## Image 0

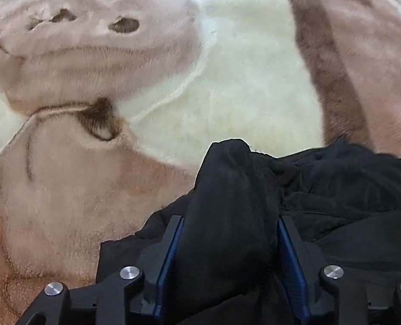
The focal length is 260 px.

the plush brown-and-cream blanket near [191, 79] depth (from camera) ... 216 mm
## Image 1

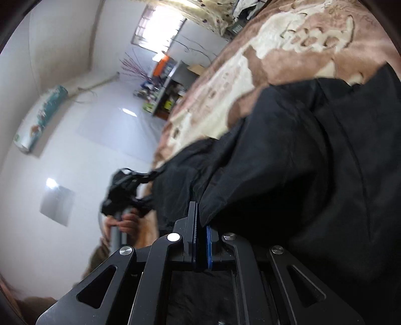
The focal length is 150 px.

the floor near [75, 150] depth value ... 1284 mm
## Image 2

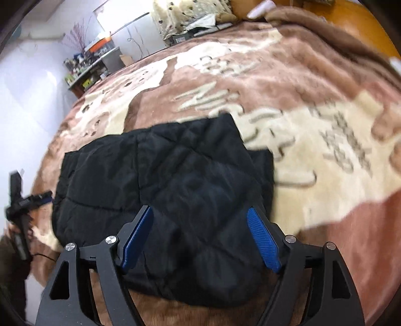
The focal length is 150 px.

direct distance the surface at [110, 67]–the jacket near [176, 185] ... 1810 mm
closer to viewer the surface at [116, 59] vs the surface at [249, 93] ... the surface at [249, 93]
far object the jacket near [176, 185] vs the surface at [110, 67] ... the surface at [110, 67]
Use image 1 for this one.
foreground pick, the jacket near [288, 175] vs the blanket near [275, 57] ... the jacket
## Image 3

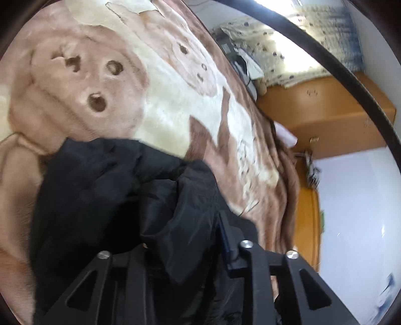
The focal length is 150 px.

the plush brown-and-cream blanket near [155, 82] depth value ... 248 mm
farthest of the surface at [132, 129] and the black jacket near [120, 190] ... the surface at [132, 129]
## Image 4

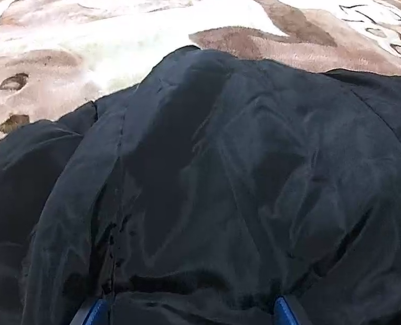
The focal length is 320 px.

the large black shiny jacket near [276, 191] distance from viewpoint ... 127 mm
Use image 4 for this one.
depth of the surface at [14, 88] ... 280 mm
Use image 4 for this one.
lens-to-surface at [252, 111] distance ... 149 mm
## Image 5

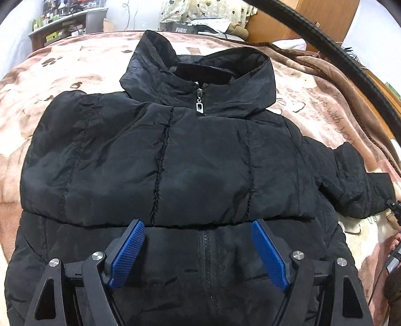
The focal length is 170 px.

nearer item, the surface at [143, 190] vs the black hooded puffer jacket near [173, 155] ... the surface at [143, 190]
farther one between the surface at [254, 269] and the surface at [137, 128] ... the surface at [137, 128]
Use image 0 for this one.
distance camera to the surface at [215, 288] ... 102 mm
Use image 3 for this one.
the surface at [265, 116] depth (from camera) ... 1003 mm
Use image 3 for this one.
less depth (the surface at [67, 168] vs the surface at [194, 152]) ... the surface at [67, 168]
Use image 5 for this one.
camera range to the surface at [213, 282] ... 120 mm
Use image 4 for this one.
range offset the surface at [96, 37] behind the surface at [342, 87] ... 179 mm
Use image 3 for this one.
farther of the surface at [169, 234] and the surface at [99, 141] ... the surface at [99, 141]
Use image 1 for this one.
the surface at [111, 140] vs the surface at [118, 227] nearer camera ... the surface at [118, 227]
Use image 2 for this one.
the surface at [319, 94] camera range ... 237 mm
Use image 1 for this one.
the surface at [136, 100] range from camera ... 1877 mm
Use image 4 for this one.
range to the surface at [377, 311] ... 100 mm
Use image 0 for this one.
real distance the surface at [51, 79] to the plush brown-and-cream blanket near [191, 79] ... 123 mm
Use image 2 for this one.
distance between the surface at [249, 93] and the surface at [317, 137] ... 184 mm
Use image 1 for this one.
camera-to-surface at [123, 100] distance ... 1766 mm
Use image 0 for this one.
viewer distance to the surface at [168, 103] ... 208 mm
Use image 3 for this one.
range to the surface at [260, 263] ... 61 mm
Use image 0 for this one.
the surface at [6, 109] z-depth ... 182 mm
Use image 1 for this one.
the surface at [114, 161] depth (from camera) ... 1505 mm
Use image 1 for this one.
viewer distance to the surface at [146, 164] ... 1691 mm
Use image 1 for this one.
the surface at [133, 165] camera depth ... 1606 mm
